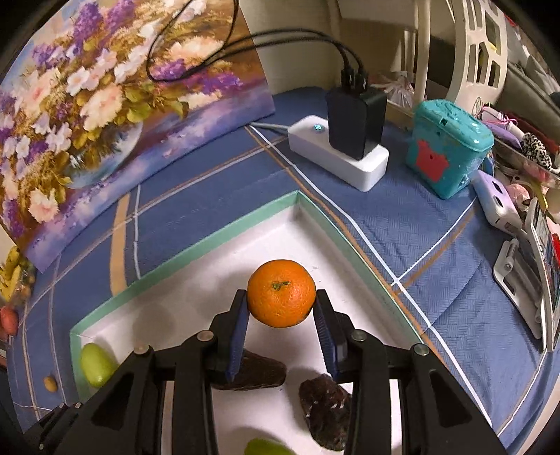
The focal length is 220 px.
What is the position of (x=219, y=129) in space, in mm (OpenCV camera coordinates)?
(-90, -169, 288)

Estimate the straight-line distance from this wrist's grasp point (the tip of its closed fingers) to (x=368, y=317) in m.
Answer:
0.065

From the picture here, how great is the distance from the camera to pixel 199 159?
275 millimetres

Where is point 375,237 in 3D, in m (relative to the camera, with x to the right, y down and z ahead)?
(0.082, -0.003, 0.171)

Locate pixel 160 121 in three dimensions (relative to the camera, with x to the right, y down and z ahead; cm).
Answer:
(-16.9, -17.0, 23.9)

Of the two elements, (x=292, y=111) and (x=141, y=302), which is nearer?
(x=141, y=302)

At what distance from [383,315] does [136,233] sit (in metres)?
0.267

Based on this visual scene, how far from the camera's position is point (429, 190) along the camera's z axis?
7.28 inches

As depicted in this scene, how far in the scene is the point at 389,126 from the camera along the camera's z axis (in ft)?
0.850

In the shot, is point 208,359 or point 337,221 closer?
point 208,359

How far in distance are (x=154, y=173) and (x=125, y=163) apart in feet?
0.169

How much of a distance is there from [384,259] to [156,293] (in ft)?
0.653

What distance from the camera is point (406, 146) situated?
22.8 cm

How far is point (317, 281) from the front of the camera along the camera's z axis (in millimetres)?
158

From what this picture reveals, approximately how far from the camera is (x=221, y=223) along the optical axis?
20.4 cm

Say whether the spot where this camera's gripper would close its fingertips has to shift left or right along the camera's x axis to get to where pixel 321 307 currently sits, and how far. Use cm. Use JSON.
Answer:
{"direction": "right", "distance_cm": 1.9}

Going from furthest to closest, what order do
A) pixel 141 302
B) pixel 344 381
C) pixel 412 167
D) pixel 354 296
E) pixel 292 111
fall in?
pixel 292 111
pixel 412 167
pixel 141 302
pixel 354 296
pixel 344 381

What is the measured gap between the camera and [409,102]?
0.286 metres

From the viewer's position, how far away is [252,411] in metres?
0.115

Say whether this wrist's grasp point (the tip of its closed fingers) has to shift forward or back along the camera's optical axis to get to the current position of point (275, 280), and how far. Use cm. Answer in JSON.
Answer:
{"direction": "back", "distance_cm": 2.2}

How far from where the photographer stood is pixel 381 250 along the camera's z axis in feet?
0.538

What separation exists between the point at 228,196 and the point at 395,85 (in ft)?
1.241

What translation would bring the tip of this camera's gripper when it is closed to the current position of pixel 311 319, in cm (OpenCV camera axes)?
(2.2, 2.0, 1.5)

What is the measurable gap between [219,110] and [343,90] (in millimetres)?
204

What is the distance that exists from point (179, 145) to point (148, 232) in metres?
0.146

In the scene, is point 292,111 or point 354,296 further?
point 292,111

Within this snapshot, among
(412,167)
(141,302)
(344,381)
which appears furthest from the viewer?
(412,167)
